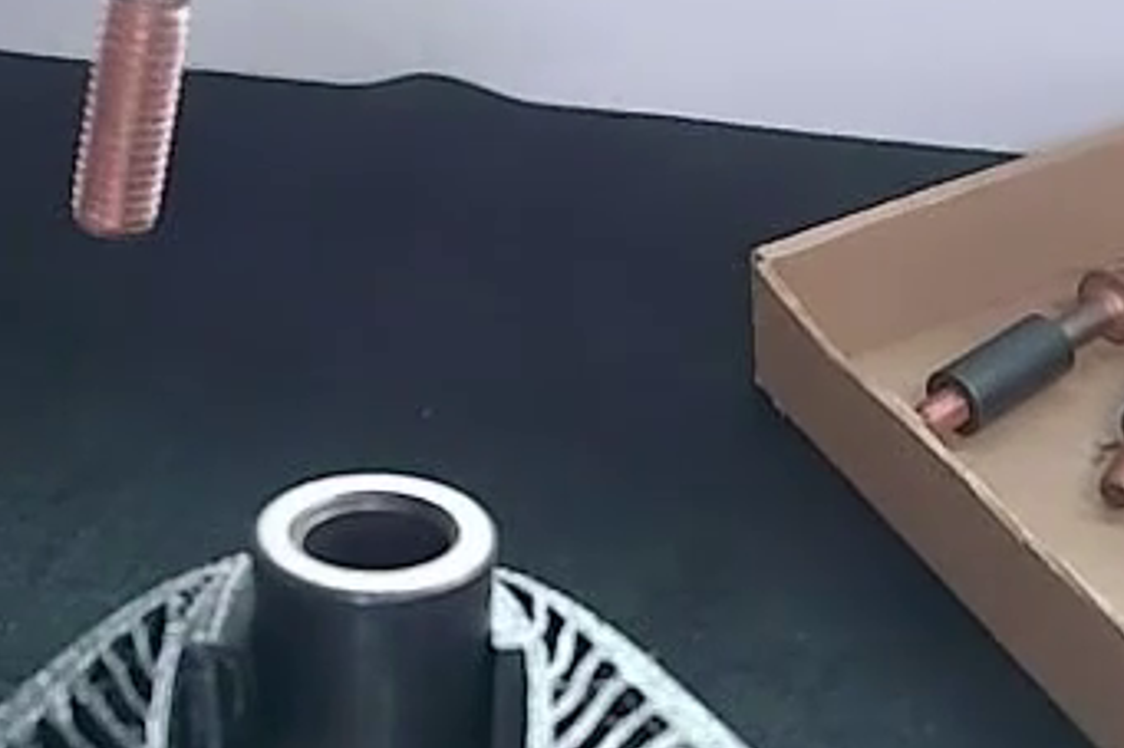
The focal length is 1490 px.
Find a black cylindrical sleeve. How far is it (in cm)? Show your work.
Location: (374, 743)
Edges: (244, 709), (490, 729)
Apparent span = √((490 - 244)² + (729 - 709)²) = 247 px
Real span ≈ 2.1 cm
Distance from the camera = focal length · real span / apparent span = 1490 · 2.1 / 247 = 12.7 cm
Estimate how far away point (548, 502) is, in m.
0.38
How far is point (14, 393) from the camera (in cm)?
46.1
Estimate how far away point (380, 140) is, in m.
0.56
